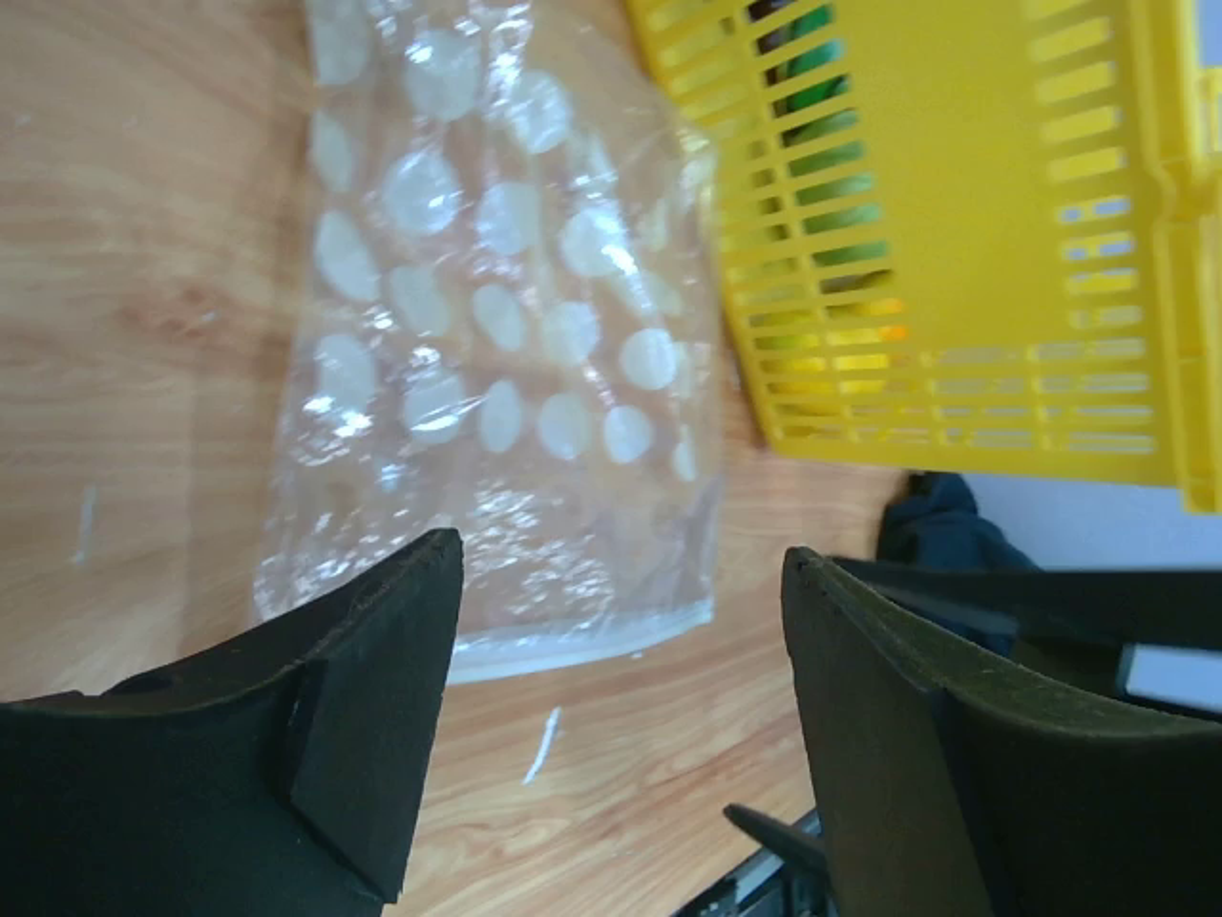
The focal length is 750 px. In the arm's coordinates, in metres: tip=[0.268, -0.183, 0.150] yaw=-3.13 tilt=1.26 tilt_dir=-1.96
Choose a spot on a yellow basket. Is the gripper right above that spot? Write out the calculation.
Yellow basket: pixel (969, 190)
Where the gripper would land: (282, 569)
Error right in the image ~ 0.209 m
Error up in the image ~ 0.176 m
Image right, in the arm's axes = (cos(yaw), sin(yaw)) = (cos(-3.13), sin(-3.13)) = (-1.000, -0.012)
Image up, in the arm's axes = (-sin(yaw), cos(yaw)) = (0.012, -1.000)
Move = error right * image right + error up * image up = 0.209 * (-1.000, -0.012) + 0.176 * (0.012, -1.000) = (-0.207, -0.179) m
Goal = tip + move = (0.268, -0.183) + (-0.207, -0.179) = (0.061, -0.362) m
Length of the move = sqrt((-0.207)**2 + (-0.179)**2) = 0.274 m
Lined up (within 0.02 m)? 0.274 >= 0.02, so no
